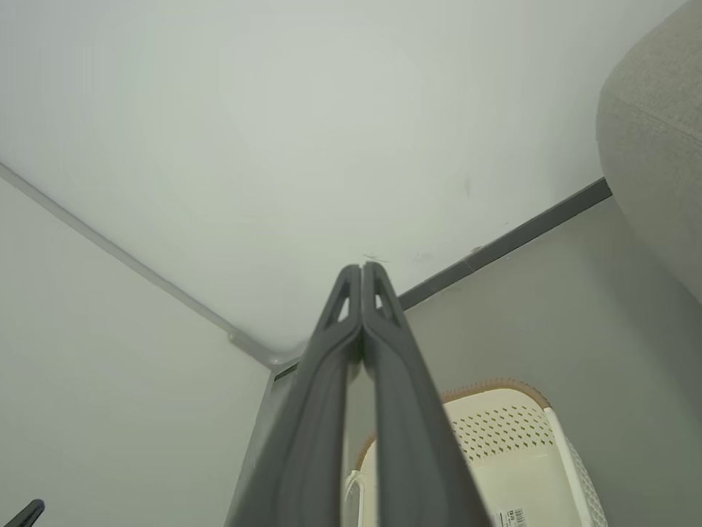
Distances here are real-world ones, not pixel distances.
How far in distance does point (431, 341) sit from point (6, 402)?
2.908 ft

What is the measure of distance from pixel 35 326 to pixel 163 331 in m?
0.285

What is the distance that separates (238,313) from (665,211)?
101.7 cm

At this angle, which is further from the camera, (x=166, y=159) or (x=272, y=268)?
(x=272, y=268)

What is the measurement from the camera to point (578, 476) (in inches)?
13.45

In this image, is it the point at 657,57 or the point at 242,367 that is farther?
the point at 242,367

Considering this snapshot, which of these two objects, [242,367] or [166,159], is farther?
[242,367]

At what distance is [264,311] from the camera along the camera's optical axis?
109.0cm

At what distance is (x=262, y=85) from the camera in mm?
714

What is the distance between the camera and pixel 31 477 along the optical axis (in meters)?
0.605

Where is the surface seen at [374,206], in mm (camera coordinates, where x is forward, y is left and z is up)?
(843, -54, 129)

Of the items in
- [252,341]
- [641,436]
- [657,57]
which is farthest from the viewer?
[252,341]

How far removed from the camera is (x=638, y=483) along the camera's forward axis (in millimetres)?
440

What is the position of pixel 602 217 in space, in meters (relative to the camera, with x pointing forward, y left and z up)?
(0.756, -0.518, 0.095)

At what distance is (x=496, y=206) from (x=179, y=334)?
893 mm

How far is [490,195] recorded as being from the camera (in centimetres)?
80.4

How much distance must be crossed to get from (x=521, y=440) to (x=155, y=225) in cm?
94.4

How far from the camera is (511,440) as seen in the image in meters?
0.535

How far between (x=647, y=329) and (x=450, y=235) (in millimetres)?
423

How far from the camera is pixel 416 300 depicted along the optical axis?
3.262 ft

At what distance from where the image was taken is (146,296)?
39.31 inches

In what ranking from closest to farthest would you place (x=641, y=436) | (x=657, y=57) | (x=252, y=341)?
(x=657, y=57)
(x=641, y=436)
(x=252, y=341)

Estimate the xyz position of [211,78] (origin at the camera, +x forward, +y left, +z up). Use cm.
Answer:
(71.5, 26.8, 35.4)
